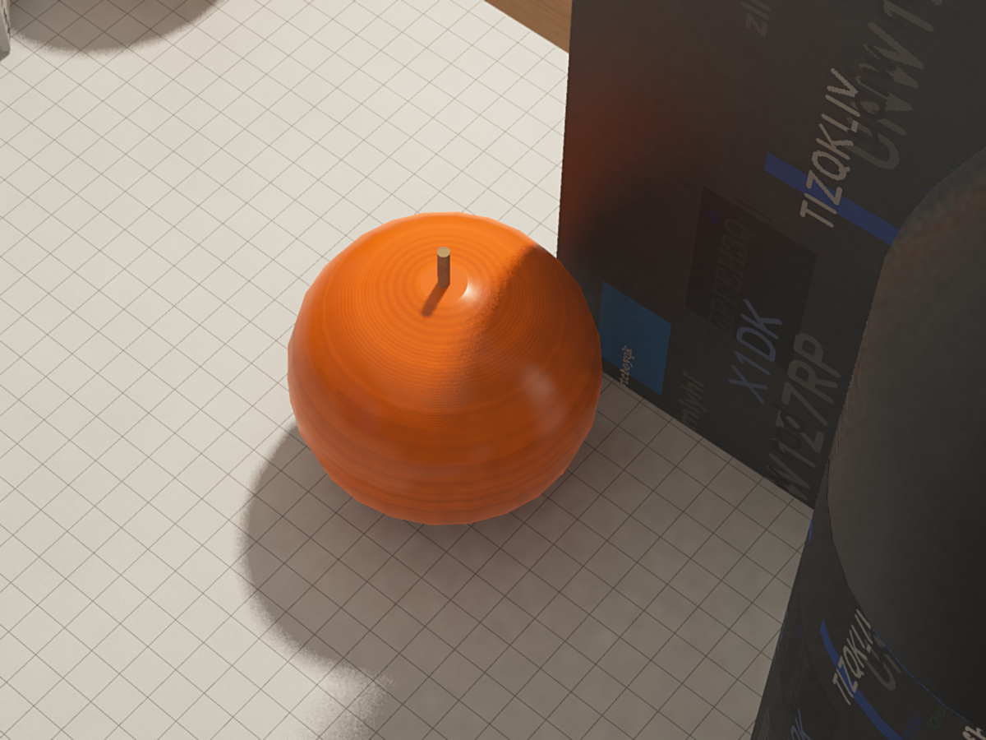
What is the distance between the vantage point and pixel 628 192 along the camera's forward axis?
0.416 meters

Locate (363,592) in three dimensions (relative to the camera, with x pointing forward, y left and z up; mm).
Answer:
(440, 27, -46)

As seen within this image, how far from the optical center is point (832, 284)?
392 mm

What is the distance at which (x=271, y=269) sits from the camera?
48.6 centimetres

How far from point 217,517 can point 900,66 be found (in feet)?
0.604

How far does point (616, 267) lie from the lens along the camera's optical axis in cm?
43.7

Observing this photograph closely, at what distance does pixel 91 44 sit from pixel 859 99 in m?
0.238

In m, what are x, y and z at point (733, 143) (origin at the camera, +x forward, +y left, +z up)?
(0.383, -0.044, 0.041)

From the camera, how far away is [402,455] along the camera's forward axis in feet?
1.342

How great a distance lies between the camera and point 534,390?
0.409 metres

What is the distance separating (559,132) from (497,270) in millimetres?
104

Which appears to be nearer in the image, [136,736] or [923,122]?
[923,122]

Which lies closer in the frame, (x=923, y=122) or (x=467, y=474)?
(x=923, y=122)

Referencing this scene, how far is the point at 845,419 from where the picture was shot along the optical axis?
270mm

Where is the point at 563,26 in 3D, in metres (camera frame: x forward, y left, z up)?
(1.622, -0.054, 0.263)

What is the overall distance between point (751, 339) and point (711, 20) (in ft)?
0.266

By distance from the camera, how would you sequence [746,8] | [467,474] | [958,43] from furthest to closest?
[467,474], [746,8], [958,43]

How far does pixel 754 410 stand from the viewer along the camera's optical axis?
0.440m

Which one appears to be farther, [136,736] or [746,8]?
[136,736]

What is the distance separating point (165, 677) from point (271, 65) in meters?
0.166

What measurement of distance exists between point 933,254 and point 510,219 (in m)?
0.257

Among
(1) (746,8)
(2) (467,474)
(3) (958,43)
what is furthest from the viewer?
(2) (467,474)

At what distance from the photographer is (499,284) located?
0.412m
